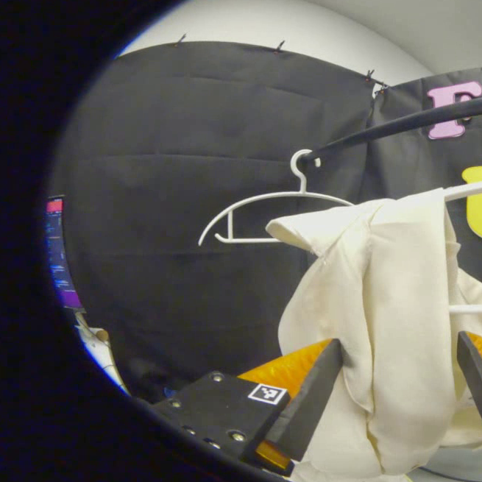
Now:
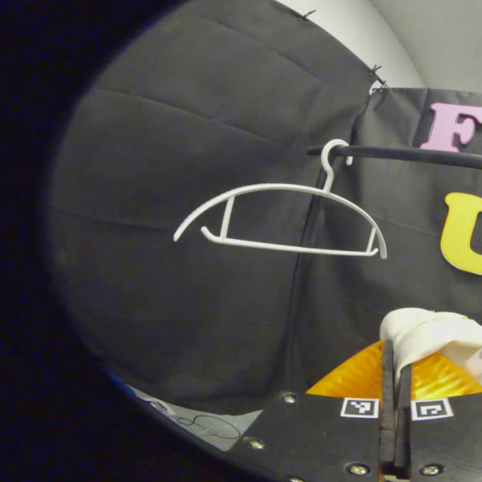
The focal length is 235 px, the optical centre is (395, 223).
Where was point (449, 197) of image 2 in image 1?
[465, 173]
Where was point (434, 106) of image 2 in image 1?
[431, 92]
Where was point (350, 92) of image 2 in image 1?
[353, 101]
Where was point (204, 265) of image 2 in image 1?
[263, 277]
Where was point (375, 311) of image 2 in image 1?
hidden
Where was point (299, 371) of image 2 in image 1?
hidden
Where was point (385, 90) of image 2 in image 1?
[386, 91]
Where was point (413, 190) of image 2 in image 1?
[433, 175]
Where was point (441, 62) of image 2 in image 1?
[438, 49]
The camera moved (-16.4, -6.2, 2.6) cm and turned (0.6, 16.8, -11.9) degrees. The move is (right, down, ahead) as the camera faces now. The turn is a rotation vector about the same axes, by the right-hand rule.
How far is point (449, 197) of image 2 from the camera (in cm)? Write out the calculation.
Same point in image 1: (465, 173)
Lens distortion: too large to triangulate
Depth by eye ≈ 89.7 cm
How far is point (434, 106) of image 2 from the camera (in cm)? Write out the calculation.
Same point in image 1: (431, 92)
Lens distortion: too large to triangulate
Depth by eye ≈ 102.2 cm
